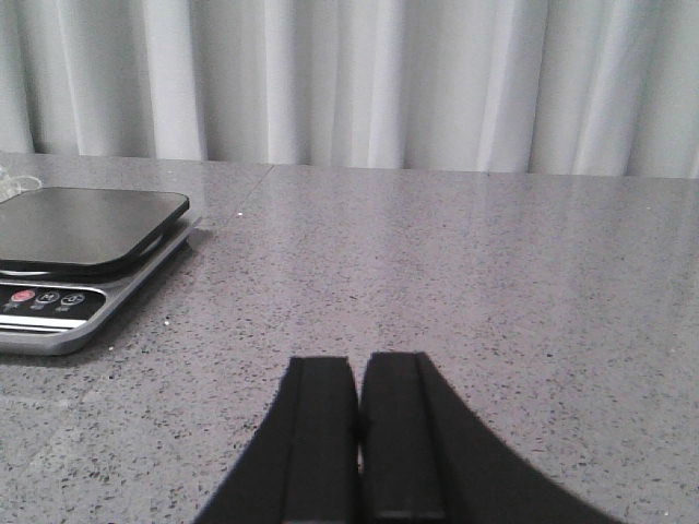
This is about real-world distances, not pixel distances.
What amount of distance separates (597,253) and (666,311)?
0.098 meters

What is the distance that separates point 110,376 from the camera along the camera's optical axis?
0.286 meters

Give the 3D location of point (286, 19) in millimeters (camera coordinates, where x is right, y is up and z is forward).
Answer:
(-71, 276, 649)

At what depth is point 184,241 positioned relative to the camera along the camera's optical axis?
454 mm

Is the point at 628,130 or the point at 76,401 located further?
the point at 628,130

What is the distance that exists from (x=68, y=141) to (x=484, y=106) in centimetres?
55.7

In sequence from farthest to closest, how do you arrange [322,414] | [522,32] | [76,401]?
1. [522,32]
2. [76,401]
3. [322,414]

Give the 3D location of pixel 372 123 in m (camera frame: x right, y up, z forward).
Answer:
(0.035, 0.162, 0.694)

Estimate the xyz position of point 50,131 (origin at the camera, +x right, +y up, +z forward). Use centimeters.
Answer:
(-40.2, 16.0, 73.9)

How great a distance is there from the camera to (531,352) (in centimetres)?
32.3

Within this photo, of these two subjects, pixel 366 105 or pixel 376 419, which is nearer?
pixel 376 419

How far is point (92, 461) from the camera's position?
0.233m

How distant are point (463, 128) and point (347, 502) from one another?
68.2cm

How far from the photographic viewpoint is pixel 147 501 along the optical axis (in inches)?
8.48

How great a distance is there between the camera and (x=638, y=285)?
411 millimetres

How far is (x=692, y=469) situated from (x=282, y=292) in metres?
0.252

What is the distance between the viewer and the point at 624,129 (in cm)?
69.2

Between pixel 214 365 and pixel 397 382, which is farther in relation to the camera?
pixel 214 365

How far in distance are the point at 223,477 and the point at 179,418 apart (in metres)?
0.045

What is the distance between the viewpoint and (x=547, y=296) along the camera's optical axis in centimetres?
38.9

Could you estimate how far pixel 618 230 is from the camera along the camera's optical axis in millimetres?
517

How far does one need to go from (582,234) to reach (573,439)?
294 mm

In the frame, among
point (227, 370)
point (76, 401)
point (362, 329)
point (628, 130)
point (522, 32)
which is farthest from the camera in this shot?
point (628, 130)
